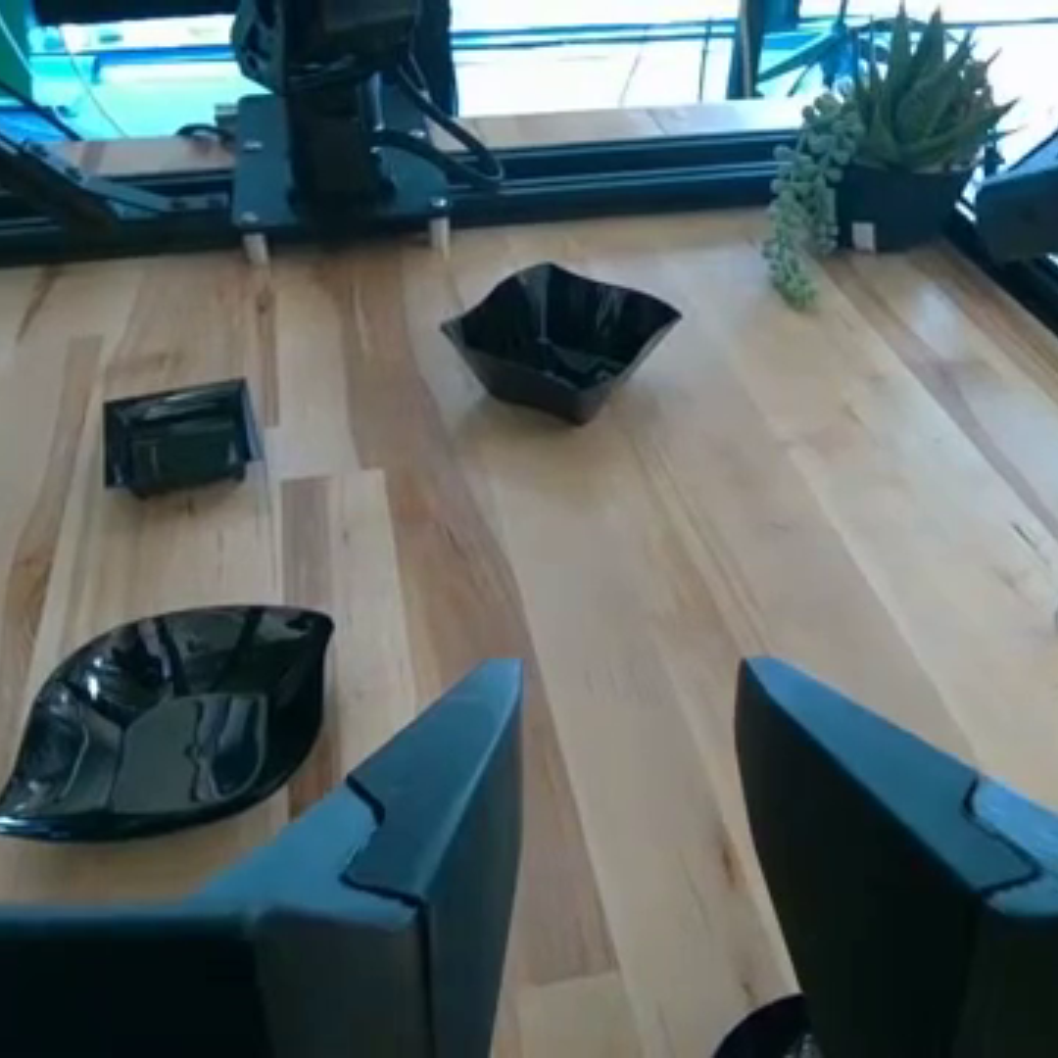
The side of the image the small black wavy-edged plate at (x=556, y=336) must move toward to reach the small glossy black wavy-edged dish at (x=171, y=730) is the left.
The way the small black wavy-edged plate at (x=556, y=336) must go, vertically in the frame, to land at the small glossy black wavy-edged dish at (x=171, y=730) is down.
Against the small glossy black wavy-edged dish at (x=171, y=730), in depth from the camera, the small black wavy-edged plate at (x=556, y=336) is farther.
